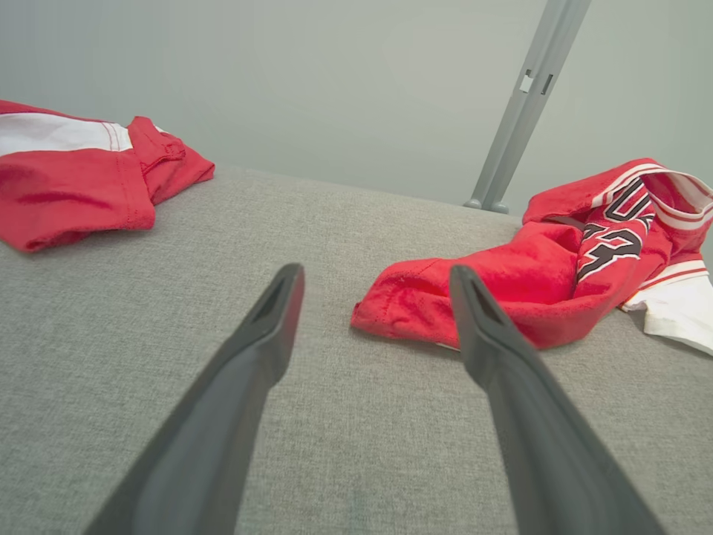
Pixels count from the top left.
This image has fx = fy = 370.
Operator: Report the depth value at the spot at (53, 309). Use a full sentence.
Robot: The camera sees the spot at (53, 309) at a depth of 8.5 in.
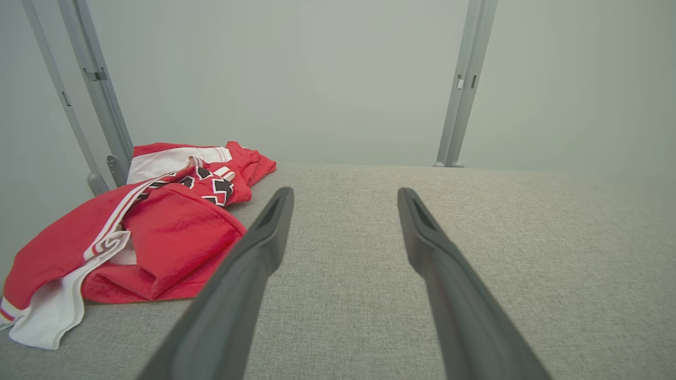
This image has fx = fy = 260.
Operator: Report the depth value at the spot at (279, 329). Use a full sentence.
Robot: The camera sees the spot at (279, 329) at a depth of 8.1 in.
